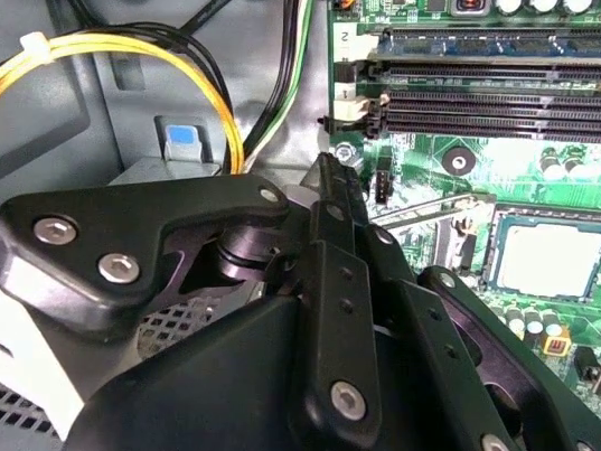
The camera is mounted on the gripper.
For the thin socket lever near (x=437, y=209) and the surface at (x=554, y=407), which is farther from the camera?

The thin socket lever near (x=437, y=209).

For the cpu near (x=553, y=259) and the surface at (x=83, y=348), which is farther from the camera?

The cpu near (x=553, y=259).

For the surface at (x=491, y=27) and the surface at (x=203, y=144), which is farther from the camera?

The surface at (x=203, y=144).

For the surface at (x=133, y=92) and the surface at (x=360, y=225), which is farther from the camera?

The surface at (x=133, y=92).

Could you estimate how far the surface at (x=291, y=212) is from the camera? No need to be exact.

124 mm.

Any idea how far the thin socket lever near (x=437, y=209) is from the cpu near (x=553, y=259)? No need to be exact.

47 mm.

